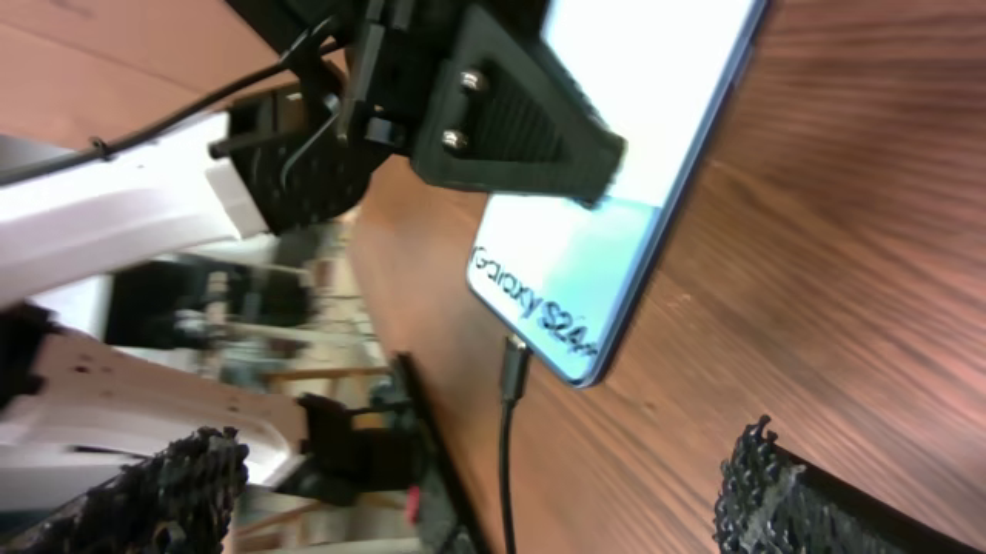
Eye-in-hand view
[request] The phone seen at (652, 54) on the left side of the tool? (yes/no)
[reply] No.
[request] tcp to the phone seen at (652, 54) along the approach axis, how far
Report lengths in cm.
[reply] 6.7
